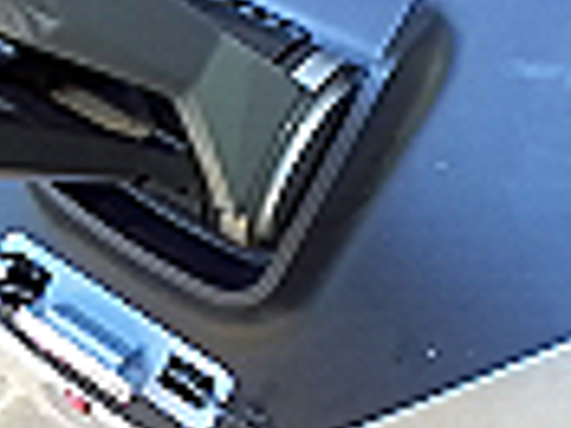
Operator: Please tell me the depth of the spot at <171, 158> as seen from the camera. Use mm.
Robot: roughly 273 millimeters
Operator: What distance separates the spot at <256, 184> from the camera, in mm?
Robot: roughly 327 millimeters
Operator: So how far away from us is the spot at <243, 327> in this picture, in mm?
Robot: roughly 423 millimeters
Operator: Guess how far the spot at <288, 197> is from the lens. Use mm.
Robot: roughly 352 millimeters
Operator: Tell me the distance between the camera and the spot at <236, 288>. Use mm.
Robot: roughly 398 millimeters
Operator: What's the distance to the spot at <120, 385> from the camera position, in mm?
Robot: roughly 441 millimeters
